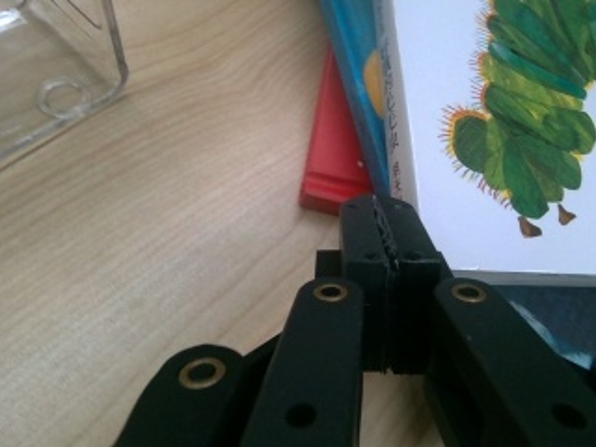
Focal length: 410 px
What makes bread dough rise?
Yeast
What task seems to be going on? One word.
Grasping
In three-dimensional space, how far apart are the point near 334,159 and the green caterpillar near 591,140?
0.084 m.
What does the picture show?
A black gripper is over a light wooden surface beside some books, a red object and a clear plastic item.
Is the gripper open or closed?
Closed, or nearly so
